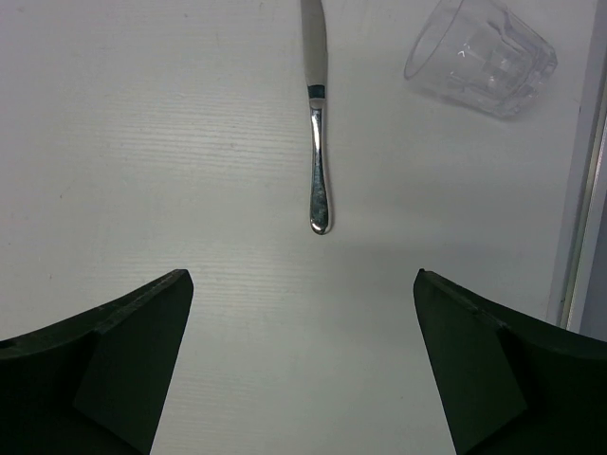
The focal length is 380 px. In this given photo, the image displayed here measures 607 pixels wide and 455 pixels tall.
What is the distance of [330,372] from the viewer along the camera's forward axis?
301mm

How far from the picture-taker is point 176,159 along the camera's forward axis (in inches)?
11.25

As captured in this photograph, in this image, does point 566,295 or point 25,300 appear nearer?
point 566,295

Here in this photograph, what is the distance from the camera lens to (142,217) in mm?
295

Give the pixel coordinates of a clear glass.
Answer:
(479,52)

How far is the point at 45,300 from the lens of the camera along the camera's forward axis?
312 millimetres

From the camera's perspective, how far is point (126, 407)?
9.7 cm

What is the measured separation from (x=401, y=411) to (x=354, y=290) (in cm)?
10.9

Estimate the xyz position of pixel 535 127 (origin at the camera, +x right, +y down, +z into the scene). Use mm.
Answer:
(166, -70, 262)

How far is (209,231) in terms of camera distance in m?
0.292

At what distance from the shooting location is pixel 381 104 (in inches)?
10.55

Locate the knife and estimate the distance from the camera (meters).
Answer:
[318, 142], 0.274 meters

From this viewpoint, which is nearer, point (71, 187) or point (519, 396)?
point (519, 396)

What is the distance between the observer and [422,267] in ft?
0.926

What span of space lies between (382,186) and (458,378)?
18.7cm

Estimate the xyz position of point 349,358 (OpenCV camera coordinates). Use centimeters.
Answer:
(3.9, 10.6, 29.8)

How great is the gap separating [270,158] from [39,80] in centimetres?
19.0

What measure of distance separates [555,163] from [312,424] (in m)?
0.275

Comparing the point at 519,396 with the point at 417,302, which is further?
the point at 417,302
